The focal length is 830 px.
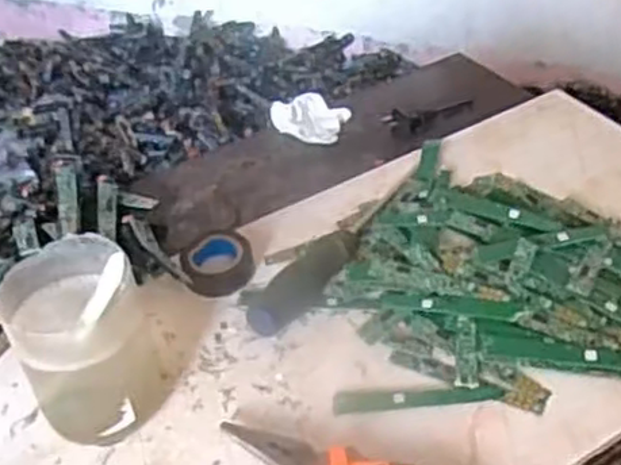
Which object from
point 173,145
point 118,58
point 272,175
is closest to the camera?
point 272,175

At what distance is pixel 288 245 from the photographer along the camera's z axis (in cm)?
61.4

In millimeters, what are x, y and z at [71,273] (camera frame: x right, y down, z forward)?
(-140, 24, 487)

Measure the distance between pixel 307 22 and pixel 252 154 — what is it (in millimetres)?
842

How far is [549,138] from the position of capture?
0.687 metres

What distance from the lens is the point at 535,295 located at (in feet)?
1.800

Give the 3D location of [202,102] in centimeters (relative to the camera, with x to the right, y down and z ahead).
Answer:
(-19.1, -23.1, 145.6)

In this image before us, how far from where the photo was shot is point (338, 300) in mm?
568

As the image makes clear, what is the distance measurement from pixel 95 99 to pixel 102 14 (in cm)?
24.4

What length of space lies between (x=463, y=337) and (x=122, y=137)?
1.030m

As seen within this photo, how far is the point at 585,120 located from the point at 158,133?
0.883m

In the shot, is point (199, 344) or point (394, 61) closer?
point (199, 344)

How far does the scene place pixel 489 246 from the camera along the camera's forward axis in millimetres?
578

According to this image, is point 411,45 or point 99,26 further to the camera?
point 99,26

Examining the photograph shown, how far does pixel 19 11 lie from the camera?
1.713 m

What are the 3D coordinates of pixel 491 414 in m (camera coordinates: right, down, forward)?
(0.108, 0.109, 0.497)

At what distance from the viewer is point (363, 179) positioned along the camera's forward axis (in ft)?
2.198

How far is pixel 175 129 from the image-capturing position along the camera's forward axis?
4.685 ft

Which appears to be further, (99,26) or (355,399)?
(99,26)

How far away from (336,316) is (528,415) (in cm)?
14.0

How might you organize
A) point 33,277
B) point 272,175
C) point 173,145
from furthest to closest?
point 173,145
point 272,175
point 33,277

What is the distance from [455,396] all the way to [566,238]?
6.01 inches

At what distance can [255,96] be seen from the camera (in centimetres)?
145.7
